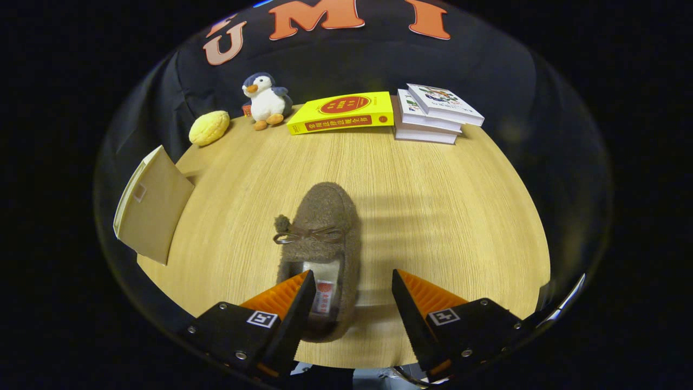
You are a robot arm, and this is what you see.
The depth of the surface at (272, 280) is 208 mm.
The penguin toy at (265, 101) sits 396 mm from the camera.
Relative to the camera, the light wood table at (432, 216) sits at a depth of 249 mm.
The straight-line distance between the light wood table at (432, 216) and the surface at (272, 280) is 258 mm.
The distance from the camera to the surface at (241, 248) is 239 mm.
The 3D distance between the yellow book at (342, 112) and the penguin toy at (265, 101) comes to 265 mm.
